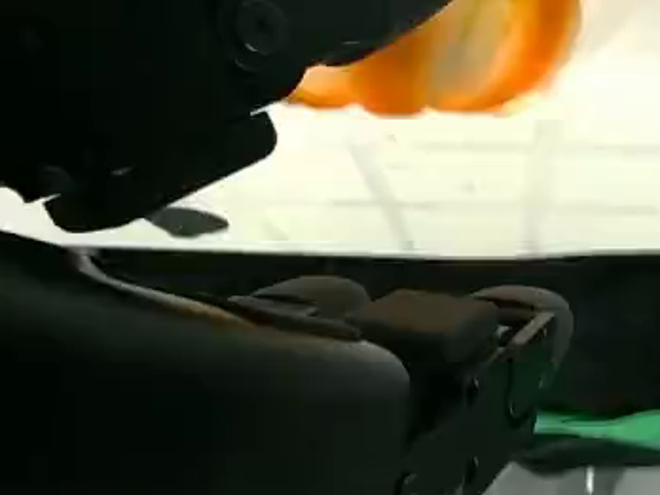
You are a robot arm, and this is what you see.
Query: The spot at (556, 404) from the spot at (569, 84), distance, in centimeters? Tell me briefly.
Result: Taking depth into account, the spot at (556, 404) and the spot at (569, 84) are 56.8 cm apart.
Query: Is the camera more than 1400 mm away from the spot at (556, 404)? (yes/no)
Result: No.
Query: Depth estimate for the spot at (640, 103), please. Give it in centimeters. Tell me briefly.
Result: The spot at (640, 103) has a depth from the camera of 27.6 cm.
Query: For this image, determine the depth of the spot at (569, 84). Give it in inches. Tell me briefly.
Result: The spot at (569, 84) lies at roughly 10.6 in from the camera.
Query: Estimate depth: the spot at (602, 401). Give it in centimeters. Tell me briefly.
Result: The z-distance from the camera to the spot at (602, 401) is 76.1 cm.
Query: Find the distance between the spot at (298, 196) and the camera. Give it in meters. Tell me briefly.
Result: The distance from the camera to the spot at (298, 196) is 0.451 m.
